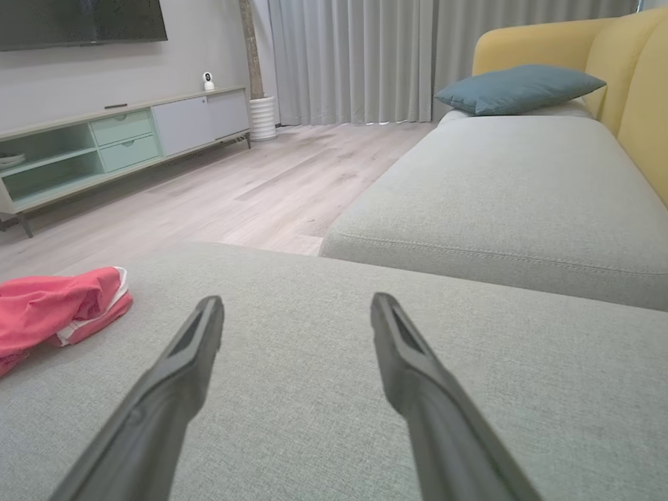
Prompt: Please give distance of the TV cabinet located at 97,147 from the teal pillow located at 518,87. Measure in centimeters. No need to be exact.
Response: 209 centimeters

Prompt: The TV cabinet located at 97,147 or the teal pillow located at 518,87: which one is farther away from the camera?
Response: the TV cabinet

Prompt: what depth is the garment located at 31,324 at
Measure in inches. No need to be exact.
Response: 13 inches

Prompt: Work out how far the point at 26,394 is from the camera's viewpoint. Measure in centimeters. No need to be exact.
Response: 30 centimeters

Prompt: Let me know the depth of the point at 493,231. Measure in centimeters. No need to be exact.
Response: 59 centimeters

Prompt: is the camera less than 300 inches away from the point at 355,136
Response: yes

